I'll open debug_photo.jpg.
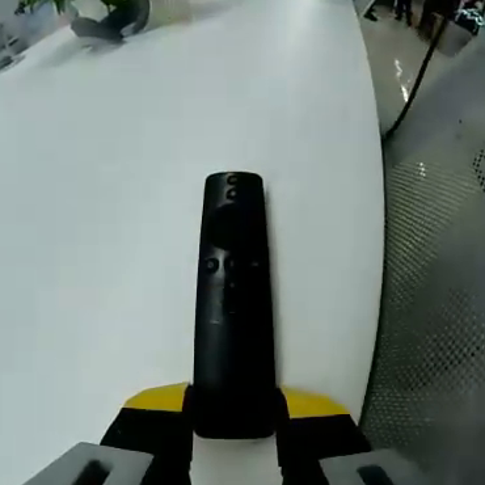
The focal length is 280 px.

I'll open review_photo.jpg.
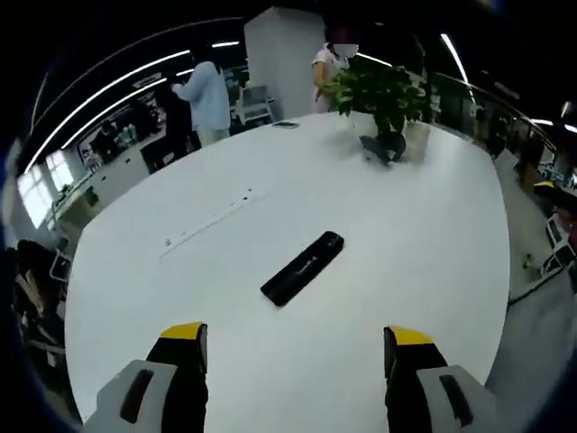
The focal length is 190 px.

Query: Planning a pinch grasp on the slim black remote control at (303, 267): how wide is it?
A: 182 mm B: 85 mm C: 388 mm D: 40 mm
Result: D
